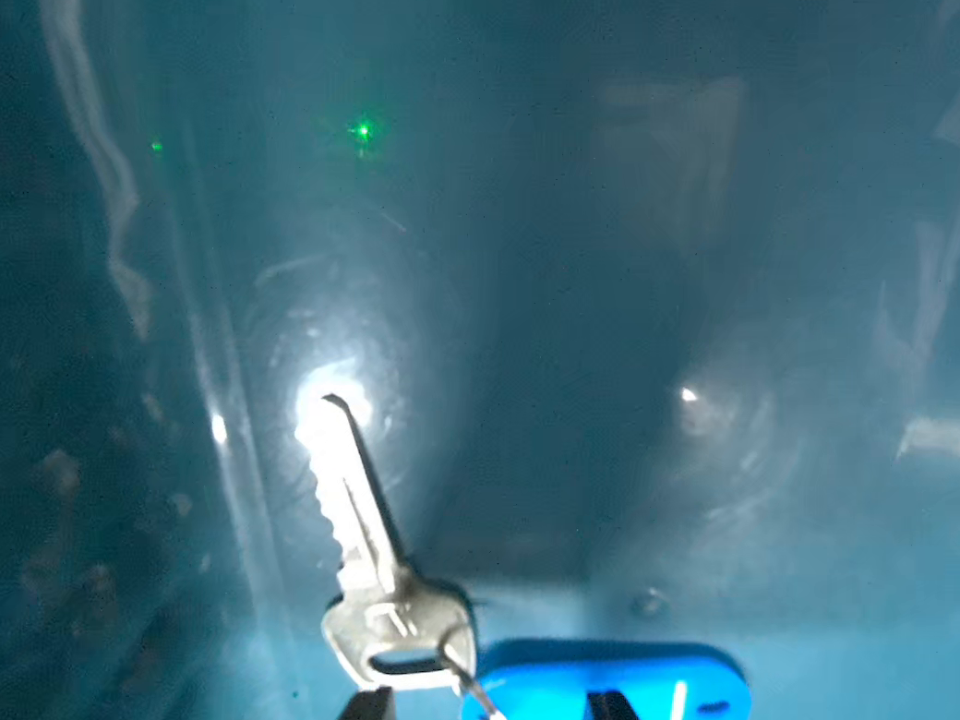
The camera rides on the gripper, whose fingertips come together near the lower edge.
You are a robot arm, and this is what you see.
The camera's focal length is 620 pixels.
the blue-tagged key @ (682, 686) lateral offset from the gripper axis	Right: 2.9cm.
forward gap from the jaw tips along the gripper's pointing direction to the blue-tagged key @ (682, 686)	0.8cm.
